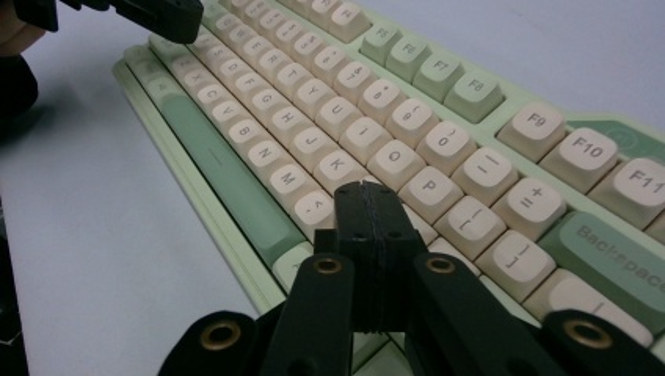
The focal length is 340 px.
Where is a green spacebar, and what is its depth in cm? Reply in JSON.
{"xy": [273, 234], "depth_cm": 13.1}
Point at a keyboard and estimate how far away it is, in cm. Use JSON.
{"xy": [311, 99], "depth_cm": 16.4}
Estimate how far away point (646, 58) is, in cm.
18.3
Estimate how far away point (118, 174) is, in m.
0.202
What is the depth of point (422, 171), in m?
0.131
